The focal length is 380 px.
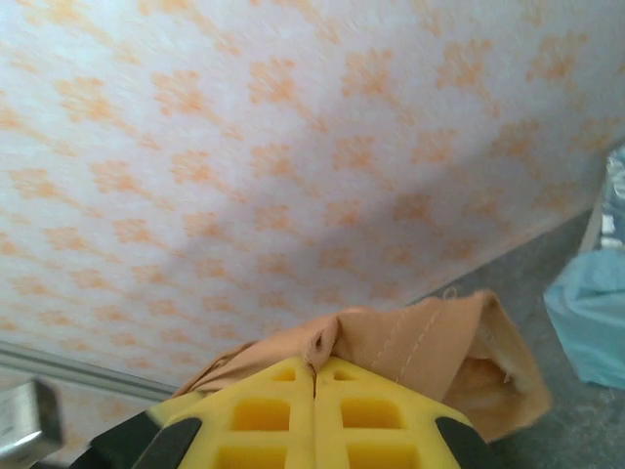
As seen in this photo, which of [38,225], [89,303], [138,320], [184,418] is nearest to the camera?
[184,418]

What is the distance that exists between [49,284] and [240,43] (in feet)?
1.591

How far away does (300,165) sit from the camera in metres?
0.451

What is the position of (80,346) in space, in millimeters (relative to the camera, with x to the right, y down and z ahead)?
(-448, 218, 718)

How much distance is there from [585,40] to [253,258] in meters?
0.463

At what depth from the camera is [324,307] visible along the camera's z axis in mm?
666

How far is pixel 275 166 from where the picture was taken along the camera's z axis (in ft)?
1.476

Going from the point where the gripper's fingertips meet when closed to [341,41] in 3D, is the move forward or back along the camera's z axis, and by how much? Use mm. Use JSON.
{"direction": "forward", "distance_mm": 259}

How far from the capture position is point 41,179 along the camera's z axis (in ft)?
1.444

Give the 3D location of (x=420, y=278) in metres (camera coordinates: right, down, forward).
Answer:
(0.169, 0.078, 0.623)

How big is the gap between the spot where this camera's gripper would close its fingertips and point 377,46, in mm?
342

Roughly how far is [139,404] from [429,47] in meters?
0.877

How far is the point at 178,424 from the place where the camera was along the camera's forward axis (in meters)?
0.062

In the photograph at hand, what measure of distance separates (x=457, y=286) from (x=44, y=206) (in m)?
0.581

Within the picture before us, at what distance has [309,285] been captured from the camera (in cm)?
62.0

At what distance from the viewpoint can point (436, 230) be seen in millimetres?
542

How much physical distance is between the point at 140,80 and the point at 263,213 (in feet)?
0.685

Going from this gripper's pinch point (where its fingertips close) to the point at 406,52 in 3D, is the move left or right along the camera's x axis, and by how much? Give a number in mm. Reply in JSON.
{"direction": "right", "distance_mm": 86}

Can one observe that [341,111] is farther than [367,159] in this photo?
No

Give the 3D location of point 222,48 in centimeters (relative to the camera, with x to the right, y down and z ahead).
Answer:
(-8.7, -16.9, 35.0)

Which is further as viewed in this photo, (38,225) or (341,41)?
(38,225)

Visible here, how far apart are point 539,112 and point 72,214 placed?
57.2cm

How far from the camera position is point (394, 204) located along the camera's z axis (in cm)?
50.4

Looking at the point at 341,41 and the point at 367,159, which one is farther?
the point at 367,159

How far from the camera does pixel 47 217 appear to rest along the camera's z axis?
0.483m

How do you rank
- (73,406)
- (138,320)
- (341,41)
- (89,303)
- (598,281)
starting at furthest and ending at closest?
(73,406) > (138,320) > (89,303) > (598,281) > (341,41)

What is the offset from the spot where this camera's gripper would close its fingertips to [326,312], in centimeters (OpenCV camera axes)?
(1.8, 10.8, 58.3)
